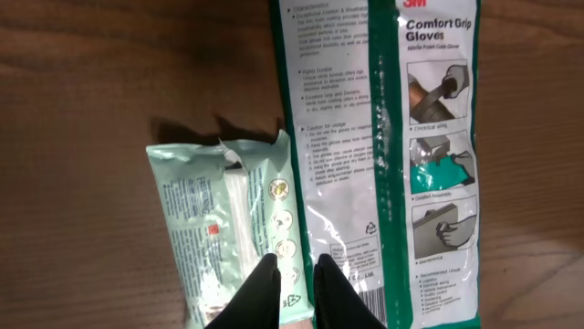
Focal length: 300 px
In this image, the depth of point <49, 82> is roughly 15.8 cm.
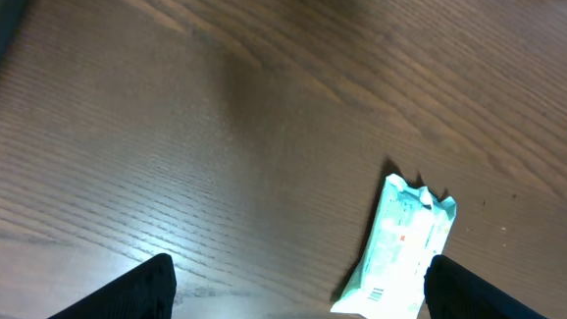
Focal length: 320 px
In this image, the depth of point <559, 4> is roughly 31.4 cm.
